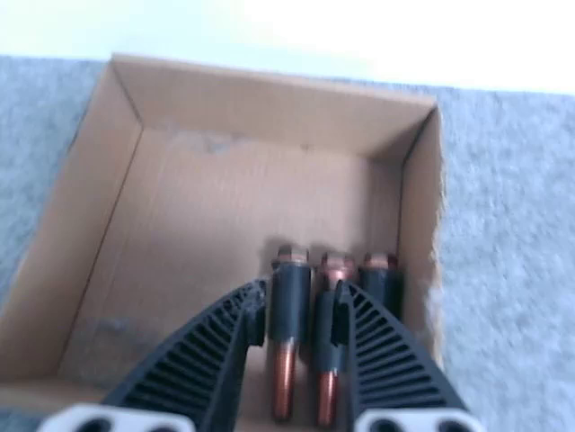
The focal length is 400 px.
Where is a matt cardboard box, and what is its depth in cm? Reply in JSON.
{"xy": [199, 168], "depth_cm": 23.0}
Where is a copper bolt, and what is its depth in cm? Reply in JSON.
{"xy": [328, 378], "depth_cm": 17.6}
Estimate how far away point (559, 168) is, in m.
0.23
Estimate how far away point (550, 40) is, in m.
0.22
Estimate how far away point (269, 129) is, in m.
0.23
